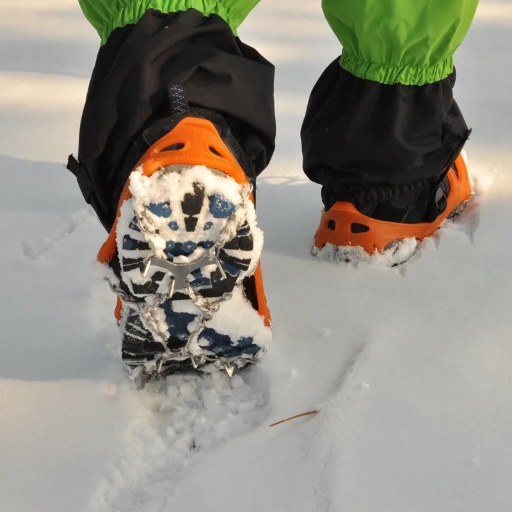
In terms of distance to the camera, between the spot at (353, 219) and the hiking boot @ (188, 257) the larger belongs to the spot at (353, 219).
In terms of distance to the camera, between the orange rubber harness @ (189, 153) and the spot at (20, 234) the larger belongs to the spot at (20, 234).
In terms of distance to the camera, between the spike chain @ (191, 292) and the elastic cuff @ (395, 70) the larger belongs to the elastic cuff.
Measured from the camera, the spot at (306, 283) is 92.4 cm away.
